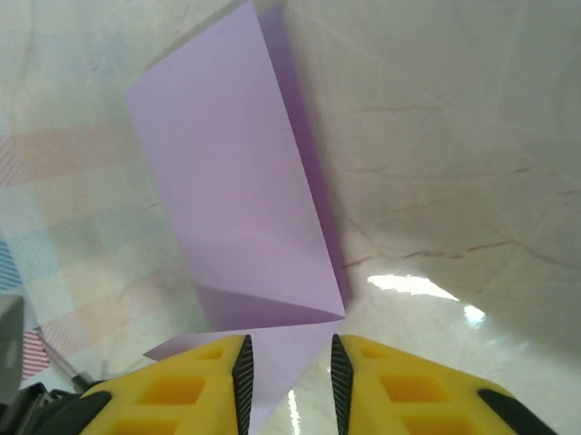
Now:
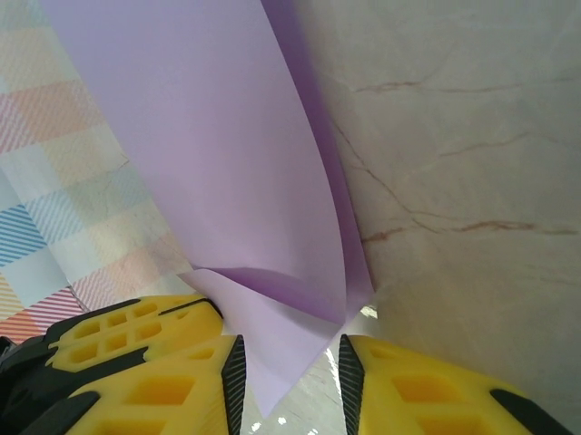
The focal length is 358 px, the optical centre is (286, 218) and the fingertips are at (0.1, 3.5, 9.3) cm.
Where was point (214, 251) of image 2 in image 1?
[225, 279]
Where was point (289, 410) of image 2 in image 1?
[274, 425]
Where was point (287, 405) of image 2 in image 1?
[273, 420]
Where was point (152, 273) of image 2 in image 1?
[154, 305]
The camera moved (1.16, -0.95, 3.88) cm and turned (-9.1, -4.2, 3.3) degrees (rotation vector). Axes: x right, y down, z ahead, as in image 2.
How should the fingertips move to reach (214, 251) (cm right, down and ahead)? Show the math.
Match in image 1: (225, 279)
Lens distortion: small
Corrected for the turn = (225, 279) rotated by (9.1, 4.2, -3.3) degrees = (254, 224)
Disparity in x = 254 - 214 = 40 px
Pixels from centre = 254 - 286 = -32 px
Depth = (focal length * move right - pixels from centre * move ahead) / disparity = (358 * 1.16 - (-32) * 3.88) / 40 = (415.28 - (-124.16)) / 40 = 539.44 / 40 = 13.5 cm
Right of the camera = (x - centre x) * depth / focal length = (214 - 286) * 13.5 / 358 = -2.7 cm
Down from the camera = (y - centre y) * depth / focal length = (251 - 218) * 13.5 / 358 = 1.2 cm
Offset = (right, down, depth) - fingertips = (-2.7, 1.2, 13.5) - (0.1, 3.5, 9.3) = (-2.8, -2.3, 4.2) cm
Is that point where the fingertips would close? no
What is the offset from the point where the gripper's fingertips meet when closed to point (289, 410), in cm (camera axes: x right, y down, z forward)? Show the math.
Match in image 1: (274, 425)
Lens distortion: small
Corrected for the turn = (274, 425) rotated by (9.1, 4.2, -3.3) degrees = (310, 355)
Disparity in y = 355 - 410 = -55 px
Pixels from centre = 355 - 218 = 137 px
Depth = (focal length * move down - pixels from centre * move ahead) / disparity = (358 * (-0.95) - 137 * 3.88) / (-55) = (-340.1 - 531.56) / (-55) = -871.66 / (-55) = 15.8 cm
Right of the camera = (x - centre x) * depth / focal length = (289 - 286) * 15.8 / 358 = 0.1 cm
Down from the camera = (y - centre y) * depth / focal length = (410 - 218) * 15.8 / 358 = 8.5 cm
Offset = (right, down, depth) - fingertips = (0.1, 8.5, 15.8) - (0.1, 3.5, 9.3) = (0.0, 5.0, 6.5) cm
Is that point where the fingertips would close? no
